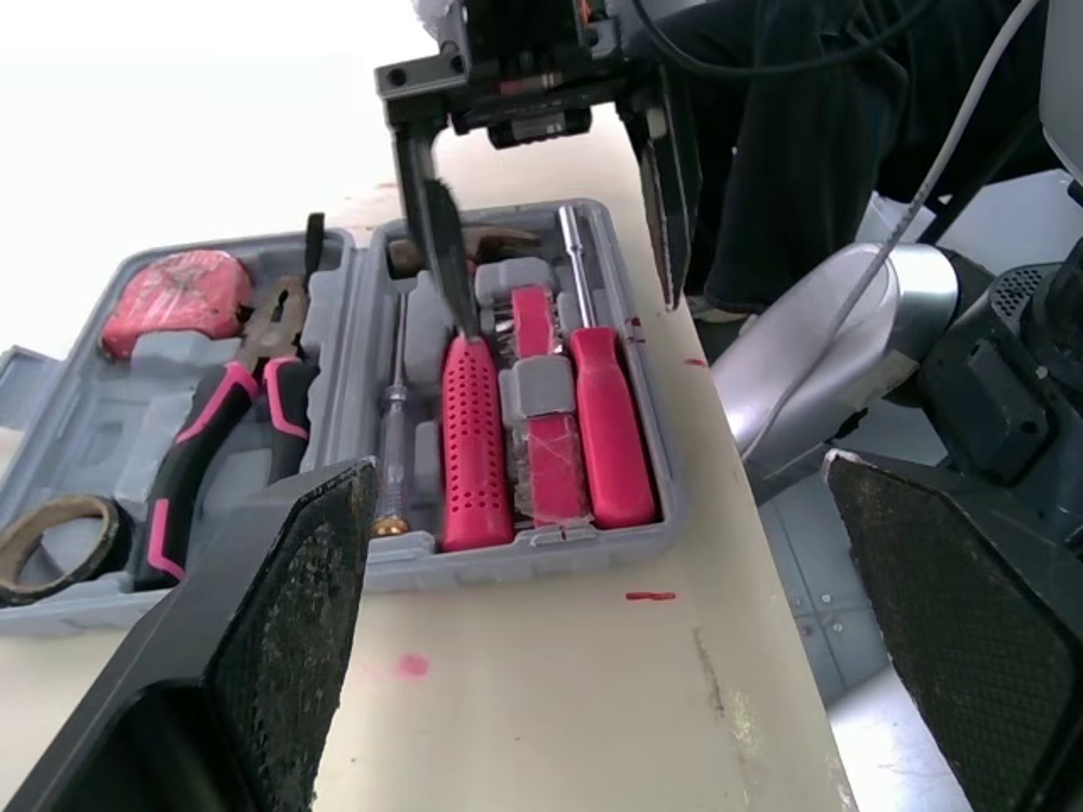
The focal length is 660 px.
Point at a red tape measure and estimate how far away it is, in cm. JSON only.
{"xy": [168, 303], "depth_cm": 30.0}
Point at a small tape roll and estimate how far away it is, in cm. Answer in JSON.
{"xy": [53, 550], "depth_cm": 22.5}
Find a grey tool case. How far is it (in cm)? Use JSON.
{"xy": [523, 547], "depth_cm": 21.0}
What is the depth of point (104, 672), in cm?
5.7
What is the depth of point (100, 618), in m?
0.21
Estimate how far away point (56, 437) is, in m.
0.26
